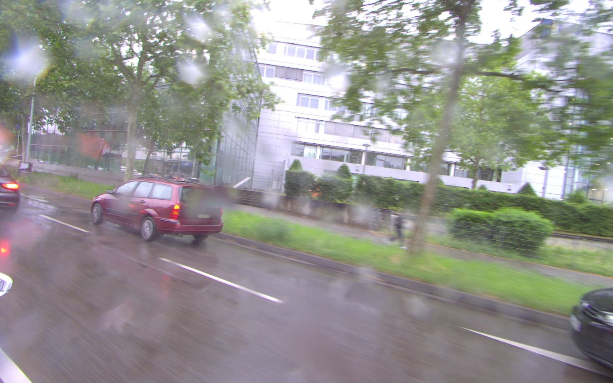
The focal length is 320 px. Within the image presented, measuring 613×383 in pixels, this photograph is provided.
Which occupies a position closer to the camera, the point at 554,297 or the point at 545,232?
the point at 554,297

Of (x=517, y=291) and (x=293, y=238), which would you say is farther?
(x=293, y=238)

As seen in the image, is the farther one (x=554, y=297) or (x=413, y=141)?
(x=413, y=141)

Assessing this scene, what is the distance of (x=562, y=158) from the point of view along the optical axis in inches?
377

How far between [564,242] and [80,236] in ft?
77.3

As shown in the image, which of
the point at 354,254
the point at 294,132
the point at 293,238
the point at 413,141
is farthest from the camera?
the point at 294,132

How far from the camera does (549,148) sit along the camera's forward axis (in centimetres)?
879

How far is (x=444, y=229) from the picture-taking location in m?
18.3

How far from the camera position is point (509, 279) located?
7994mm

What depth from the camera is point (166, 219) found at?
23.7 ft

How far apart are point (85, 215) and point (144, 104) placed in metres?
10.5

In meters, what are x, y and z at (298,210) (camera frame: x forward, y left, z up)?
(21.23, 0.62, -0.70)

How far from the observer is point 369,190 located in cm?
1900

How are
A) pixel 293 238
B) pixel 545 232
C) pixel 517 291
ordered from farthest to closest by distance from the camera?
pixel 545 232 > pixel 293 238 > pixel 517 291

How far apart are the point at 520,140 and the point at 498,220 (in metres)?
8.97

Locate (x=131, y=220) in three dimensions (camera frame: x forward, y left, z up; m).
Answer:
(7.94, 4.46, -0.50)

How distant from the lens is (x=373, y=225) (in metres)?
18.1

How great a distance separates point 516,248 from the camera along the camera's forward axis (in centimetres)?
1444

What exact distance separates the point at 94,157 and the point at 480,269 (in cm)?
5938

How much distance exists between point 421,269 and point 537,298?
232 centimetres

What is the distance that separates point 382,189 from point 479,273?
38.3 feet

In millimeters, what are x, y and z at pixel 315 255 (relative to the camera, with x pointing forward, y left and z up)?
(8057, -208, -1367)

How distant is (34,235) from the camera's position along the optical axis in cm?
680
